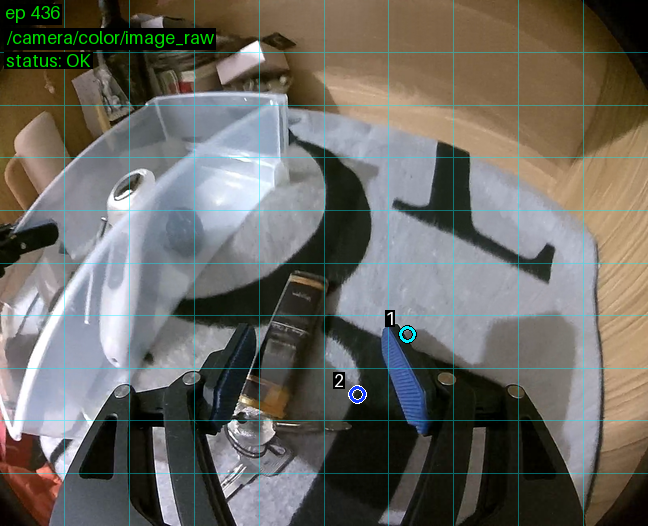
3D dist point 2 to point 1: 45 mm
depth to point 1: 133 mm
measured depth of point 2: 115 mm
